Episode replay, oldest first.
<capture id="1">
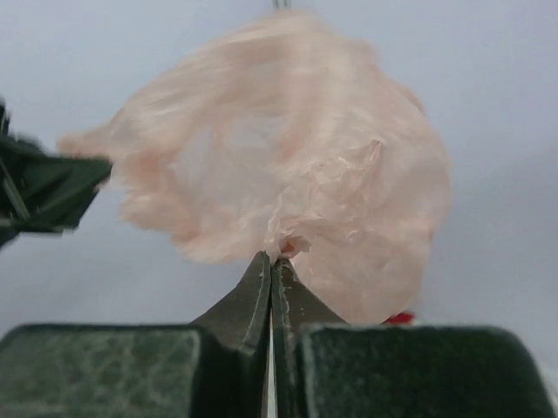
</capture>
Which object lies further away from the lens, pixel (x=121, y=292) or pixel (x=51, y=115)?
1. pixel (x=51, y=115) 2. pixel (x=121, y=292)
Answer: 2
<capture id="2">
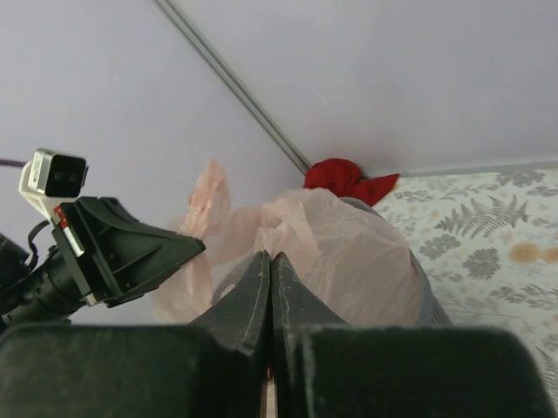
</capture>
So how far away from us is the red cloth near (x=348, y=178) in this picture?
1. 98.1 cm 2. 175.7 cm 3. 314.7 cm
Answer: 1
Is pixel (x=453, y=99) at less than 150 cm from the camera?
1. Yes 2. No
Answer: 1
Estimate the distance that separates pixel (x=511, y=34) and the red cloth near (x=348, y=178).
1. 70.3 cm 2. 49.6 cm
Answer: 2
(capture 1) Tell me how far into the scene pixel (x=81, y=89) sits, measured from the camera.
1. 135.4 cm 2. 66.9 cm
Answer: 2
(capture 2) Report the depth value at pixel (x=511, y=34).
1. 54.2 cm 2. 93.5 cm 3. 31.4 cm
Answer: 1
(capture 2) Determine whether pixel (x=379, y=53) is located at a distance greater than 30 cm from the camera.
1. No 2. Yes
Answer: 2
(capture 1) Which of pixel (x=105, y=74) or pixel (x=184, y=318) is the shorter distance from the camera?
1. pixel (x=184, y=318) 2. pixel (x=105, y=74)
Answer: 2
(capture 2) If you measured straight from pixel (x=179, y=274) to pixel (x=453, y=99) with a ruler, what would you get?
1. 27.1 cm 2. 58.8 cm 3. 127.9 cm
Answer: 2
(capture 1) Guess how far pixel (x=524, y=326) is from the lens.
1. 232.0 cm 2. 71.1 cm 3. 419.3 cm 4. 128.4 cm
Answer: 2
